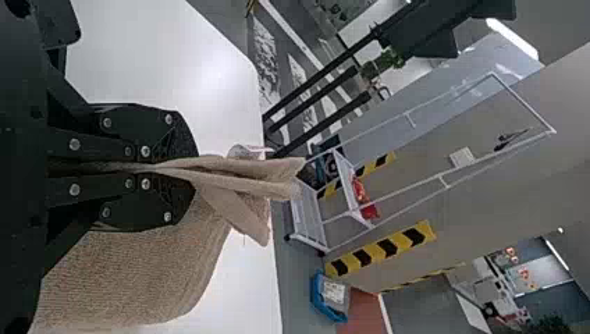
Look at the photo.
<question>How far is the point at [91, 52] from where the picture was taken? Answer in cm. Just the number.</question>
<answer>37.9</answer>
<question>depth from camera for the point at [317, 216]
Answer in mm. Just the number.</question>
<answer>2357</answer>
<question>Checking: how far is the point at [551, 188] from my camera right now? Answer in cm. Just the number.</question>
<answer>166.5</answer>
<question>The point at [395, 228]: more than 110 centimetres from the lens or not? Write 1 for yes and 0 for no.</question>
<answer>1</answer>
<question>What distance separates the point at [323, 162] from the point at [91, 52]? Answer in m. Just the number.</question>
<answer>2.383</answer>
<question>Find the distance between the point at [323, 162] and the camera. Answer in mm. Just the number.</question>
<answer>2711</answer>
